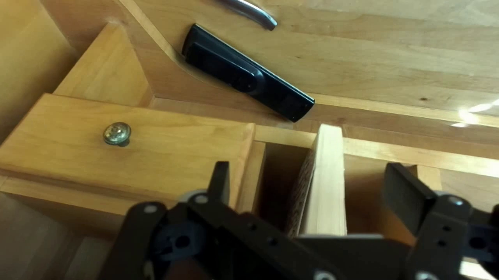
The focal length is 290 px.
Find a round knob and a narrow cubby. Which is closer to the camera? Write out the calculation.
Round knob: at (116, 133), depth ≈ 22.5 cm
Narrow cubby: at (282, 167), depth ≈ 29.0 cm
Depths: 22.5 < 29.0
Closer to the camera: round knob
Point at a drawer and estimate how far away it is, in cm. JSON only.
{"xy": [163, 151], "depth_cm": 23.4}
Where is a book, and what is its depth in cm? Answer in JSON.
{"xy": [331, 182], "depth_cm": 19.6}
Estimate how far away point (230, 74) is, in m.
0.380
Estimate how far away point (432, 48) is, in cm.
32.6
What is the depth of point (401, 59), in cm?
34.6
